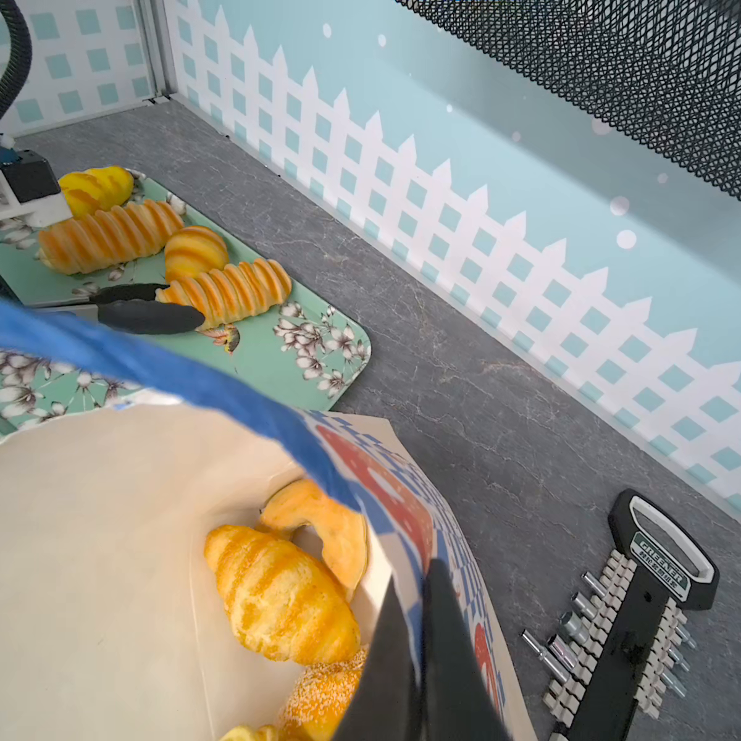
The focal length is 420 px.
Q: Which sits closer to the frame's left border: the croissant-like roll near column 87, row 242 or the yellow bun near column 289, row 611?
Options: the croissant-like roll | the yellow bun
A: the croissant-like roll
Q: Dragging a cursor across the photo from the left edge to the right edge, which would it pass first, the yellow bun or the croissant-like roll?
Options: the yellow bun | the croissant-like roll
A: the croissant-like roll
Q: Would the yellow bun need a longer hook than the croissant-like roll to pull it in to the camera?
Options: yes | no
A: no
